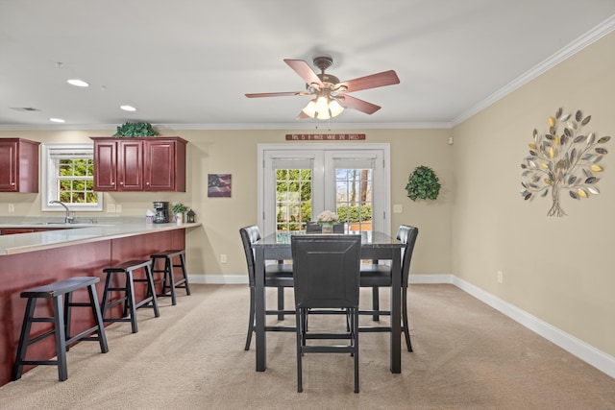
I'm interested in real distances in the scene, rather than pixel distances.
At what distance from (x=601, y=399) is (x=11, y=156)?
23.0ft

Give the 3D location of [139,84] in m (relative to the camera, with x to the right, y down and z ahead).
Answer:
(-1.78, -1.28, 3.51)

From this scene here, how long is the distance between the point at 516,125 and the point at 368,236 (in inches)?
78.0

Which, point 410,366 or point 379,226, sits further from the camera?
point 379,226

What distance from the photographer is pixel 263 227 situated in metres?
5.08

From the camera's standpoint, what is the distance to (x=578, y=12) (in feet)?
7.24

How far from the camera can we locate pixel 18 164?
4844mm

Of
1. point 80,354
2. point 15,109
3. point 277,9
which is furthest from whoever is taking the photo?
point 15,109

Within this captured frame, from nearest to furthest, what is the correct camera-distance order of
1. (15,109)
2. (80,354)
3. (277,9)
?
(277,9) → (80,354) → (15,109)

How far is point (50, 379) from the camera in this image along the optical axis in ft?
7.36

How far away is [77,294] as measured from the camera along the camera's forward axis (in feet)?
9.29

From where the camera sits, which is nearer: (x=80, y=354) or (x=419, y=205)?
(x=80, y=354)

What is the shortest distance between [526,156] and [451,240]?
2045 mm

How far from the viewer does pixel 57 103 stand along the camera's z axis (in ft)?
13.4

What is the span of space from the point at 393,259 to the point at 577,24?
212 centimetres

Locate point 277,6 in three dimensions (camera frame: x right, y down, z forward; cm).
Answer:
(-20, -129, 214)

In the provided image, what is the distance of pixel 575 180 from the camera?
2.61 metres

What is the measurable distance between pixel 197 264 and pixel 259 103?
265 centimetres

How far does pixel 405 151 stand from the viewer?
507 cm

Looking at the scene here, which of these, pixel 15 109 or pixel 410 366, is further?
pixel 15 109

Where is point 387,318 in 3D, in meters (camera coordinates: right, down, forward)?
(0.84, 1.18, 3.45)

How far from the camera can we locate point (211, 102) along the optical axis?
406cm

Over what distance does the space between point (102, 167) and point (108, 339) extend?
2839mm
